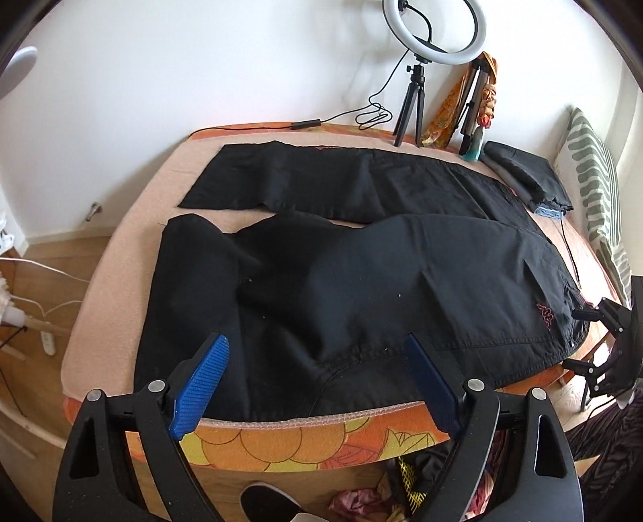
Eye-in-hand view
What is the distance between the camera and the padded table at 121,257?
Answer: Close to 23.3 cm.
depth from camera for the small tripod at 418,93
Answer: Maybe 42.1 cm.
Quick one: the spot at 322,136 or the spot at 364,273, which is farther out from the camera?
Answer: The spot at 322,136.
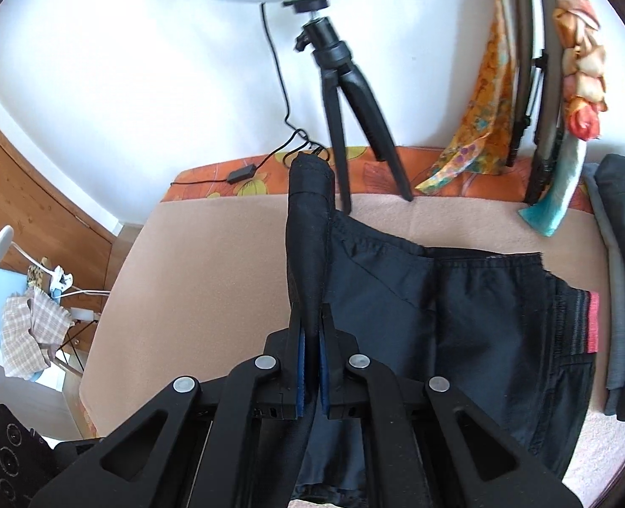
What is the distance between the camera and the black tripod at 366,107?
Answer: Close to 19.8 cm.
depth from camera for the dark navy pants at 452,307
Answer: Maybe 18.9 cm.
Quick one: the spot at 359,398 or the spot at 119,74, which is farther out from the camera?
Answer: The spot at 119,74.
